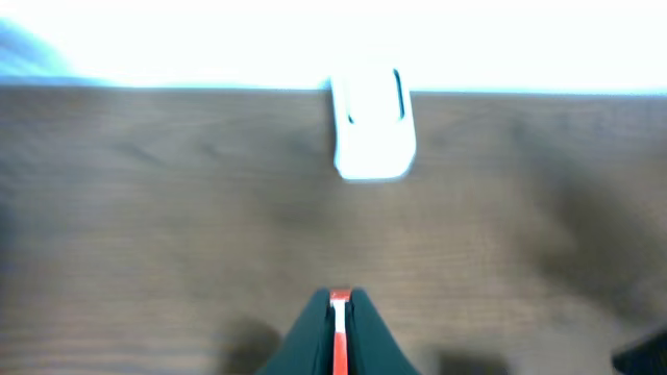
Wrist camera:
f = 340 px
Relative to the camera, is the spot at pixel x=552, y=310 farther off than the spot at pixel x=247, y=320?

yep

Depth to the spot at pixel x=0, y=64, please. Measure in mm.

389 mm from the camera.

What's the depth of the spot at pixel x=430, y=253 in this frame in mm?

The spot at pixel x=430, y=253 sits about 394 mm away.

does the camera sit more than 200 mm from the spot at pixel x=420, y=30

yep

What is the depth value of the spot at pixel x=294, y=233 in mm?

It's 378 mm away.

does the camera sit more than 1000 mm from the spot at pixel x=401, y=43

nope

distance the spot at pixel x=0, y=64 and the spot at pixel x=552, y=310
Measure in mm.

Roughly 697 mm.

